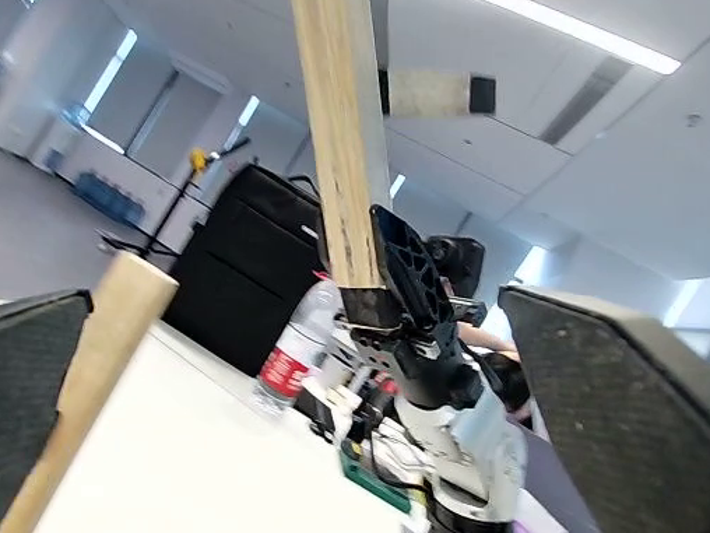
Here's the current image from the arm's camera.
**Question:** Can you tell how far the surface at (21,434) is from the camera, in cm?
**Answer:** ~6.4 cm.

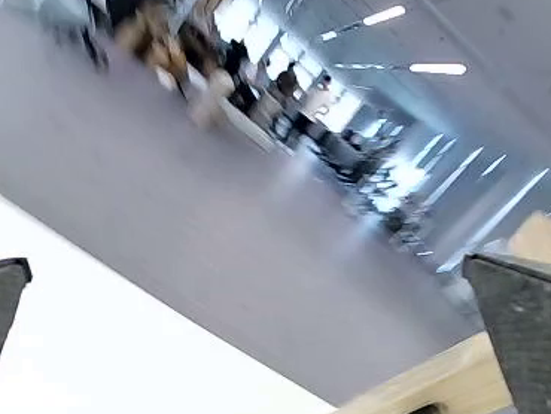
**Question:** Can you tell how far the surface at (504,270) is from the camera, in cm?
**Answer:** ~8.3 cm.

